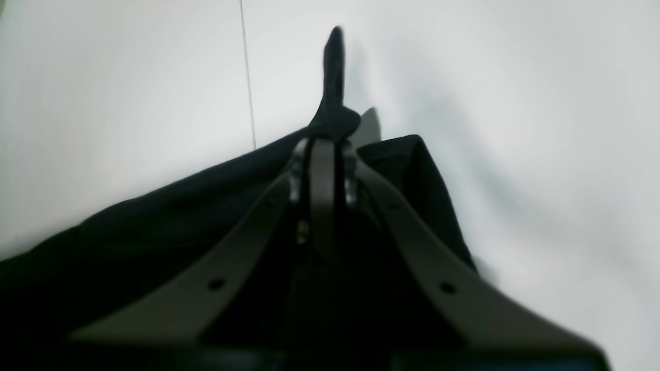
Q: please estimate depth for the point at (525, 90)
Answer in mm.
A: About 193 millimetres
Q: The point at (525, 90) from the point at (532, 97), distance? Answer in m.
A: About 0.007 metres
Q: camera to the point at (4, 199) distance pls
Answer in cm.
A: About 29.5 centimetres
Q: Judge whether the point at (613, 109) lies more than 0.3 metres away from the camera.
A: No
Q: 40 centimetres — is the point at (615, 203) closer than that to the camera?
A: Yes
